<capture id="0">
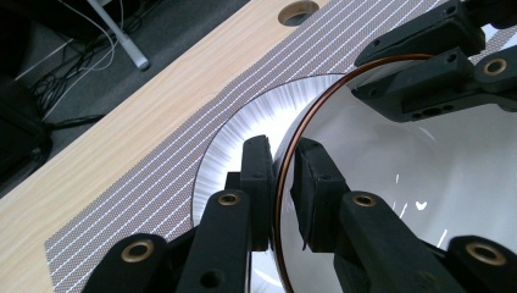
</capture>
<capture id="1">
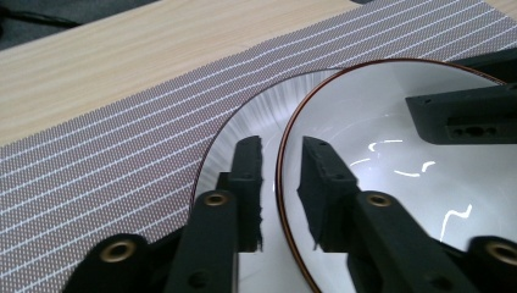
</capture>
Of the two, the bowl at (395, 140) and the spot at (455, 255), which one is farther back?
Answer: bowl at (395, 140)
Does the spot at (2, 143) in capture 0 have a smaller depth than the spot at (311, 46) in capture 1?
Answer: No
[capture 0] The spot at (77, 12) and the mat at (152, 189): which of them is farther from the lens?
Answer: spot at (77, 12)
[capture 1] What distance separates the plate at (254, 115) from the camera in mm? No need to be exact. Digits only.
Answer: 163
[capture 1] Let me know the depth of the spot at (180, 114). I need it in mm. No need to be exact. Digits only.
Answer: 194
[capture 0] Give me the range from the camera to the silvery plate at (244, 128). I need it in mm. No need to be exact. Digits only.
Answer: 222
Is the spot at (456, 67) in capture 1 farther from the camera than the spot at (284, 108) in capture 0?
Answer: No
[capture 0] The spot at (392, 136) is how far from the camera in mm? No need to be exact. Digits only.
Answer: 123
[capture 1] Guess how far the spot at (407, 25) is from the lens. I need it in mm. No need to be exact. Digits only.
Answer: 238
